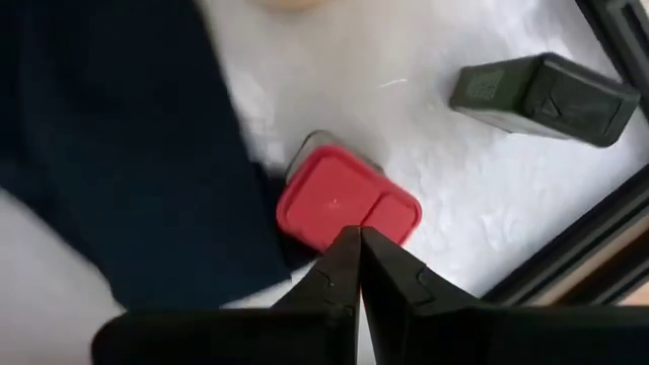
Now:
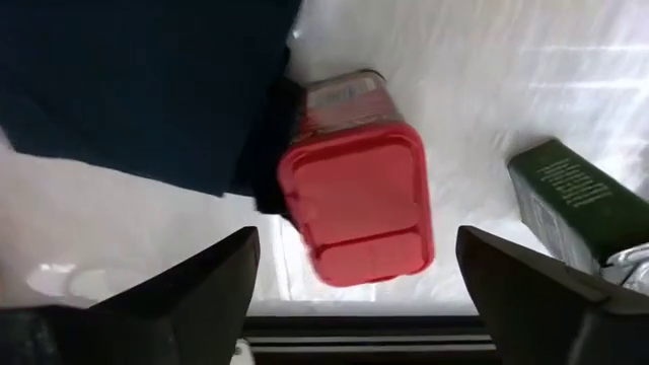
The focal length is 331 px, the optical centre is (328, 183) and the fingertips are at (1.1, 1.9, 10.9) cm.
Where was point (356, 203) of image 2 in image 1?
[337, 207]
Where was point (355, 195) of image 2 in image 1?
[331, 203]
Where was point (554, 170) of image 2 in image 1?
[472, 87]
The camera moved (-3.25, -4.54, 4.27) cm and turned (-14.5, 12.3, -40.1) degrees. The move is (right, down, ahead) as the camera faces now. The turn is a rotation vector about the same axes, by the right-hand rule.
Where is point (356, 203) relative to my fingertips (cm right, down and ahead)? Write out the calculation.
In image 1: (337, 207)
Lens distortion: small
With the camera's turn undone = (337, 207) rotated by (14.5, -12.3, 40.1) degrees = (281, 104)
Parallax in y = 104 − 203 = -99 px
Pixels from centre = 104 − 183 = -79 px
Depth = (focal length × move down − pixels from centre × move ahead) / parallax = (331 × (-4.54) − (-79) × 4.27) / (-99) = (-1502.74 − (-337.33)) / (-99) = -1165.41 / (-99) = 11.8 cm
Right of the camera = (x − centre x) × depth / focal length = (356 − 328) × 11.8 / 331 = 1.0 cm
Down from the camera = (y − centre y) × depth / focal length = (203 − 183) × 11.8 / 331 = 0.7 cm
Offset = (right, down, depth) − fingertips = (1.0, 0.7, 11.8) − (1.1, 1.9, 10.9) = (-0.1, -1.2, 0.9) cm
Between the fingers? maybe
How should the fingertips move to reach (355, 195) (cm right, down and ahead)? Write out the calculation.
In image 1: (331, 203)
Lens distortion: small
With the camera's turn undone = (331, 203) rotated by (14.5, -12.3, 40.1) degrees = (279, 97)
Parallax in y = 97 − 195 = -98 px
Pixels from centre = 97 − 183 = -86 px
Depth = (focal length × move down − pixels from centre × move ahead) / parallax = (331 × (-4.54) − (-86) × 4.27) / (-98) = (-1502.74 − (-367.22)) / (-98) = -1135.52 / (-98) = 11.6 cm
Right of the camera = (x − centre x) × depth / focal length = (355 − 328) × 11.6 / 331 = 0.9 cm
Down from the camera = (y − centre y) × depth / focal length = (195 − 183) × 11.6 / 331 = 0.4 cm
Offset = (right, down, depth) − fingertips = (0.9, 0.4, 11.6) − (1.1, 1.9, 10.9) = (-0.2, -1.5, 0.7) cm
Between the fingers? maybe
